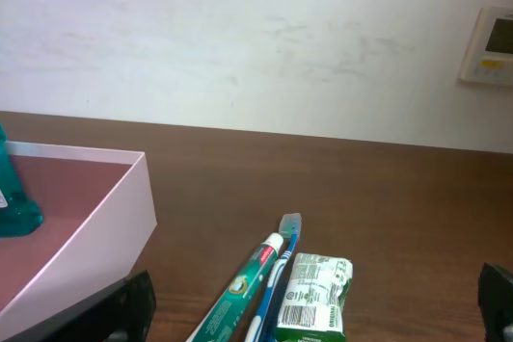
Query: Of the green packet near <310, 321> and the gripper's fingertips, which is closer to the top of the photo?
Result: The gripper's fingertips
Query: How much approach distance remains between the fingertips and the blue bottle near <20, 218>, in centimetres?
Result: Around 18.8 centimetres
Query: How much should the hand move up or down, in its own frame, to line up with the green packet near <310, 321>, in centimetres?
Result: Down 13.0 centimetres
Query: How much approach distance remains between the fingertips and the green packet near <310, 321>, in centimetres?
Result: Around 9.6 centimetres
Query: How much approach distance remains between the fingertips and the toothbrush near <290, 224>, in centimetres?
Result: Around 23.1 centimetres
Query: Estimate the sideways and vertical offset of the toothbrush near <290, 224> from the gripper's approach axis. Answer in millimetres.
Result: Left 17 millimetres / down 134 millimetres
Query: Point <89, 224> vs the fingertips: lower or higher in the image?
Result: Higher
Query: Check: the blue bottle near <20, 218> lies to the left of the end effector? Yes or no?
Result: Yes
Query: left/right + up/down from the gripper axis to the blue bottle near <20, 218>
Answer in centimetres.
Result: Left 28.4 centimetres / down 9.9 centimetres
